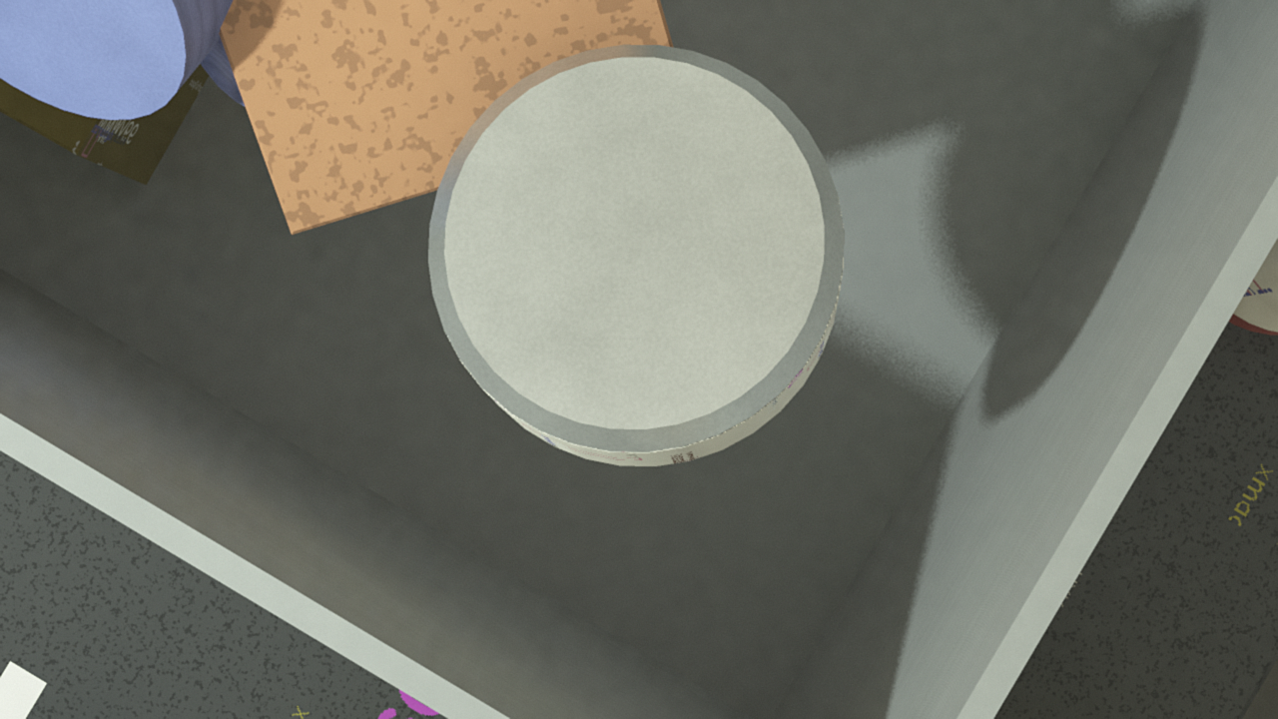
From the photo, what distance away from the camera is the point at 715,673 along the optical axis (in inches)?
23.30

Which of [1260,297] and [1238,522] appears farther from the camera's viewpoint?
[1238,522]

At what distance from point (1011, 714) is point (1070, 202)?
0.495ft

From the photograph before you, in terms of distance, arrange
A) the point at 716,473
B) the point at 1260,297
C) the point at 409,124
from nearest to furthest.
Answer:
the point at 409,124 < the point at 1260,297 < the point at 716,473

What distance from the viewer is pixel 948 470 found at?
54.2 centimetres

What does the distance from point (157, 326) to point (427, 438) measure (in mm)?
86

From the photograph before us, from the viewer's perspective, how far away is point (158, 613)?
1.953 feet

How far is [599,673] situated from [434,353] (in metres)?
0.133

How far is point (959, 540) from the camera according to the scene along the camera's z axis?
0.470 meters

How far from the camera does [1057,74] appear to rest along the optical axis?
595 millimetres

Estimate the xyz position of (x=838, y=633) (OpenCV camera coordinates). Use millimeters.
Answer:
(55, 76, 562)

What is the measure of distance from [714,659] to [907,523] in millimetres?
76

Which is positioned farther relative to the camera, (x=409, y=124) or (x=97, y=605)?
(x=97, y=605)

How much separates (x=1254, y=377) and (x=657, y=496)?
0.179m

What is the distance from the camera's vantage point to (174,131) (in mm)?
591

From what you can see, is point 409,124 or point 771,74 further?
point 771,74

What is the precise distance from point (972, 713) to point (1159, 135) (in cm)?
20.7

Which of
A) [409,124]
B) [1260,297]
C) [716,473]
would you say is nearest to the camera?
[409,124]

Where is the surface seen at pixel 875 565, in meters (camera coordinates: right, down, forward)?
(0.066, 0.058, 0.568)

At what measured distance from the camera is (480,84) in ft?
1.465

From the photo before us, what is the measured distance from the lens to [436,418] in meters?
0.593

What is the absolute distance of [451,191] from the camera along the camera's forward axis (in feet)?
1.358

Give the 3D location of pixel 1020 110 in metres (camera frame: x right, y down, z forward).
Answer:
(0.112, -0.073, 0.595)
